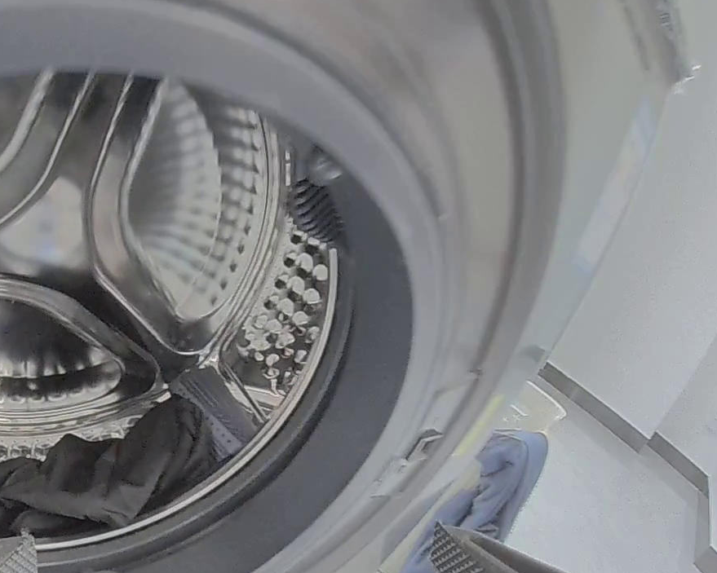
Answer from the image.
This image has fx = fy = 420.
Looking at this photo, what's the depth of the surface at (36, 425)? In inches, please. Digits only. 14.3
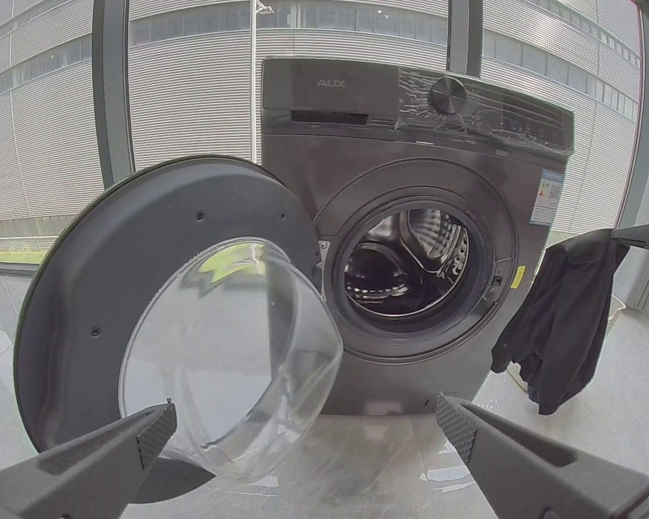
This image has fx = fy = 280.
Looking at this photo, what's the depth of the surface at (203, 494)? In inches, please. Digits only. 19.0
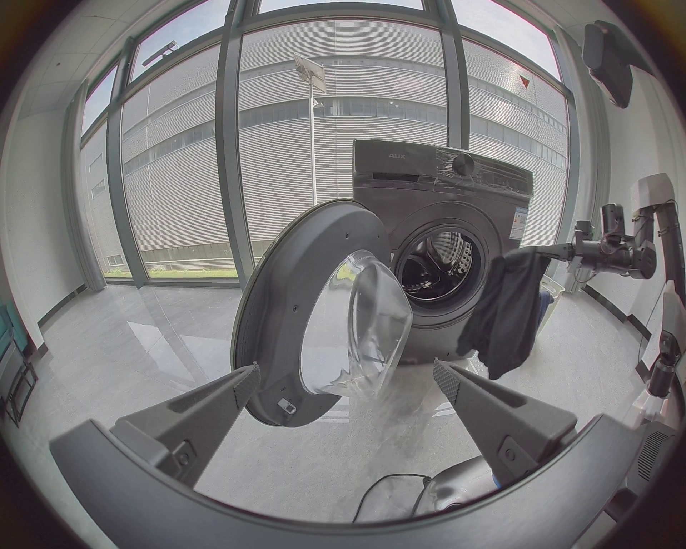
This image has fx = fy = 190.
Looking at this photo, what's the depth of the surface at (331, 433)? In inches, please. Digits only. 20.2
